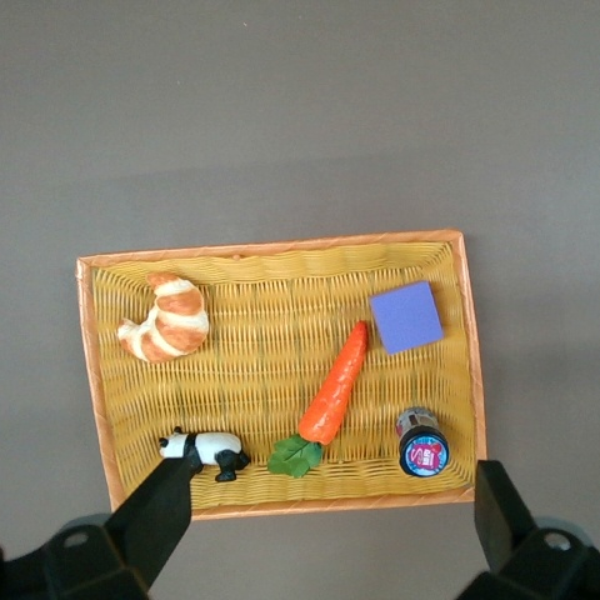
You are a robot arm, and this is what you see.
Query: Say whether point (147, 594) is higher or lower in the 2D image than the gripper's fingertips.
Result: In the 2D image, point (147, 594) appears lower than the gripper's fingertips.
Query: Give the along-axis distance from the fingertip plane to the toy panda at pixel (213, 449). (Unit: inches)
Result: 14.0 in.
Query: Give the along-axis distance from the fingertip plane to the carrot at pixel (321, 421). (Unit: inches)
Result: 13.7 in.
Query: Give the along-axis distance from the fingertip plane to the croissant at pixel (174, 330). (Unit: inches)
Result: 13.4 in.
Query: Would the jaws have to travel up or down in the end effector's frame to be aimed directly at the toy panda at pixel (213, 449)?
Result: Move the gripper down.
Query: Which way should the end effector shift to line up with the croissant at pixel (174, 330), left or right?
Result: Left, judging by the image.
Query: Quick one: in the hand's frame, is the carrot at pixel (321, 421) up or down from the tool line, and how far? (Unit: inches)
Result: Go 3.7 in down.
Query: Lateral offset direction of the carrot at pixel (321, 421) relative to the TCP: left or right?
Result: That's left.
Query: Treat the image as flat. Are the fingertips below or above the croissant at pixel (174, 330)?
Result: In the image, the fingertips are below the croissant at pixel (174, 330).
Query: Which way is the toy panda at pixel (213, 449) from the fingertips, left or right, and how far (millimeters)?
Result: My estimate is 155 mm left.
